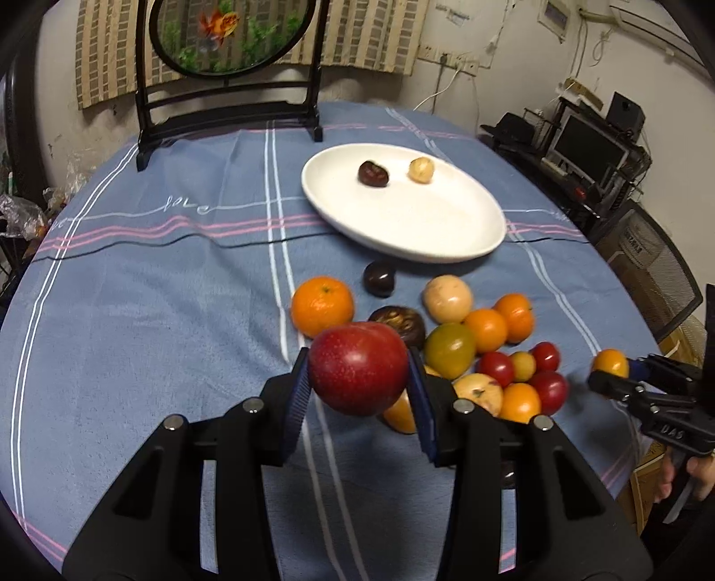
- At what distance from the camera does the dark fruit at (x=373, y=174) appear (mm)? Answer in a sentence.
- That's 341 mm.
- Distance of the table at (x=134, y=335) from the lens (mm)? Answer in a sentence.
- It's 168 mm away.
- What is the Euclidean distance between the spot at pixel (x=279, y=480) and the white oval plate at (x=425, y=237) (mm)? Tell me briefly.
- Looks like 269 mm.
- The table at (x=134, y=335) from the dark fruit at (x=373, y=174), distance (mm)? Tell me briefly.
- Estimated: 326 mm.
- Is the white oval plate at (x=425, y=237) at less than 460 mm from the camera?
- Yep
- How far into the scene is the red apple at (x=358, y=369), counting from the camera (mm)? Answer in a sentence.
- I'd say 96 mm.
